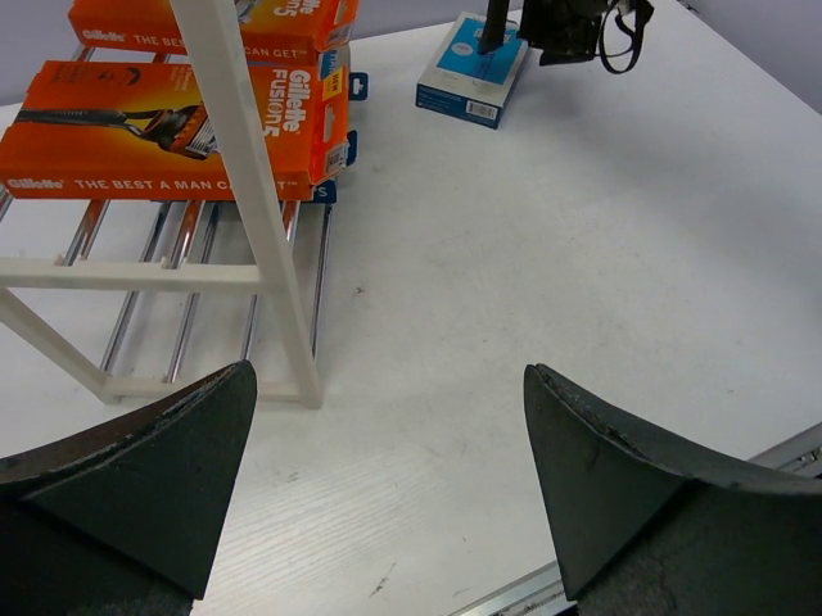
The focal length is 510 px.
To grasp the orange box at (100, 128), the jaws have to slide left.
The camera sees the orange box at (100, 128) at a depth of 29.2 centimetres.
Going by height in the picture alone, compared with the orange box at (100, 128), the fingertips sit lower.
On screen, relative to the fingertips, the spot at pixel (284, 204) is higher.
